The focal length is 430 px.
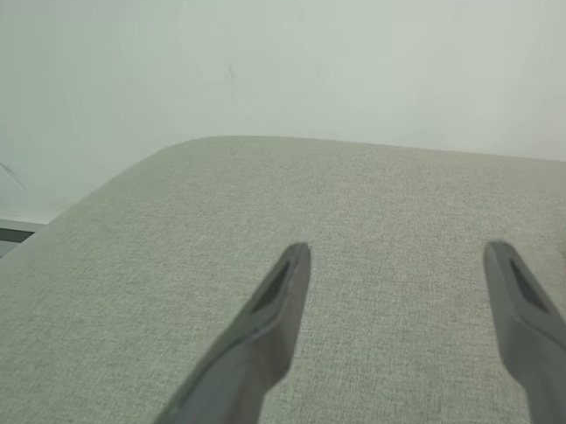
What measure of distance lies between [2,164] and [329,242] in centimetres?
85.3

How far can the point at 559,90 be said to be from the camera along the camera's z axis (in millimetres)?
541

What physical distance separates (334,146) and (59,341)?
0.31 metres

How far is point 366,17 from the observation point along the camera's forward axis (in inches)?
23.42

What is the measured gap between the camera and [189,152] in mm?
512

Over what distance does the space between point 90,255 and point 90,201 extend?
103 millimetres

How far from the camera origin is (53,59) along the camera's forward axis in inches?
31.23

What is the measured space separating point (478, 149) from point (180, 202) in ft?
1.48

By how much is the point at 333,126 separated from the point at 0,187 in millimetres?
697

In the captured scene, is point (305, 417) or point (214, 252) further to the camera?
point (214, 252)

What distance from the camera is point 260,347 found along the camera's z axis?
0.08m

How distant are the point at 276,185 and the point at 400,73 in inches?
12.84

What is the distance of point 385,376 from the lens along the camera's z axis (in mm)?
209

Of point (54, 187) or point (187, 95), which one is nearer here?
point (187, 95)

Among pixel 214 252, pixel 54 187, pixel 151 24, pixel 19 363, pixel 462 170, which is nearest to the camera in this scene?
pixel 19 363

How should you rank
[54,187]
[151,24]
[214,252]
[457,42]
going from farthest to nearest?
[54,187], [151,24], [457,42], [214,252]

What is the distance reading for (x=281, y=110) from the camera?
700 mm

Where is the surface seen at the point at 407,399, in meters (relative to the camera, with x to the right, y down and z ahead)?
(0.059, 0.093, 0.196)

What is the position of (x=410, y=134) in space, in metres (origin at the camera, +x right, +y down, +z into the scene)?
(0.196, -0.124, 0.644)

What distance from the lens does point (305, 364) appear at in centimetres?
22.3

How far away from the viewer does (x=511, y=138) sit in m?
0.59

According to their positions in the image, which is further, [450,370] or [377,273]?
[377,273]

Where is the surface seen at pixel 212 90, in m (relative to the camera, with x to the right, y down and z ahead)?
(-0.105, -0.190, 0.723)
